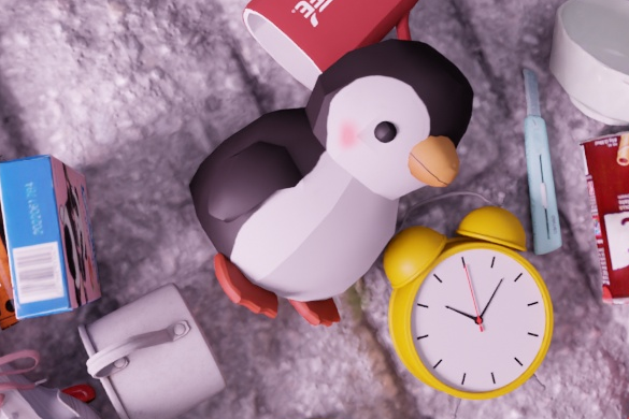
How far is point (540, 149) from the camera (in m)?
0.735
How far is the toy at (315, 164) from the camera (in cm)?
63.3
